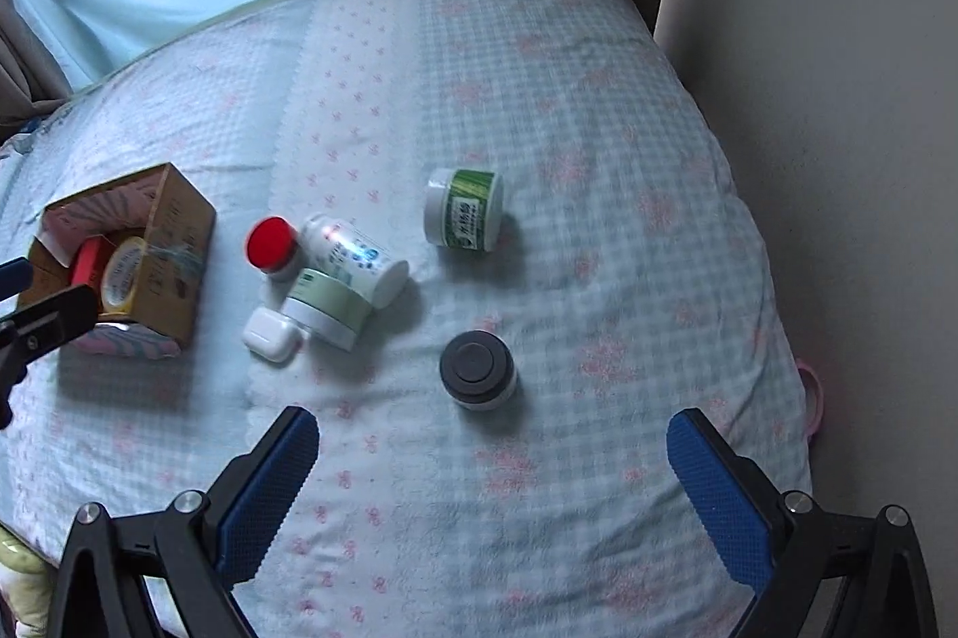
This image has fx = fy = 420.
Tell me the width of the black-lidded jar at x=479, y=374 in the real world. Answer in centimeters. roughly 5 cm
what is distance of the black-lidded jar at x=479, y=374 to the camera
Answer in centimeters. Maybe 29 cm.
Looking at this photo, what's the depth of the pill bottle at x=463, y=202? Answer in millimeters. Somewhere near 318 mm.
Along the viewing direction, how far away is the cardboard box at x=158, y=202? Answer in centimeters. It's roughly 30 cm from the lens.
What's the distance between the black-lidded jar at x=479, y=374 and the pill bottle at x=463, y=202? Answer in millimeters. Roughly 131 mm.
